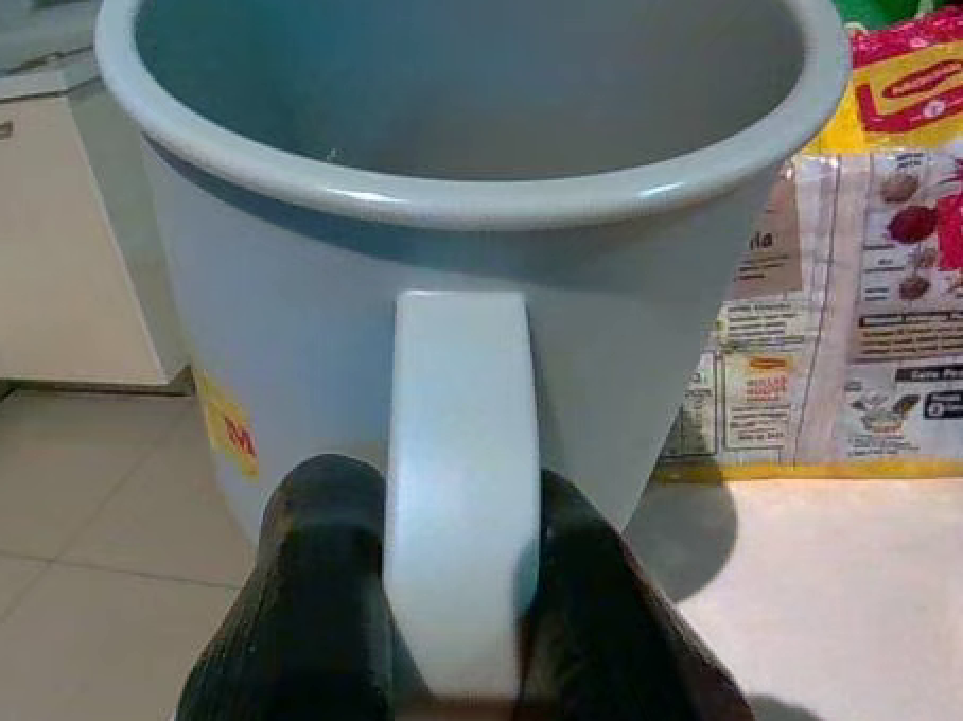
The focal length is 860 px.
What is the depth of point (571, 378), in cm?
9.9
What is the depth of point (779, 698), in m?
0.217
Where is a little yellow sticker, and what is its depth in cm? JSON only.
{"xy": [225, 416], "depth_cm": 12.4}
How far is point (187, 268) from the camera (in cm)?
10.8
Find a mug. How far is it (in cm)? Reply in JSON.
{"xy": [484, 283], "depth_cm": 8.5}
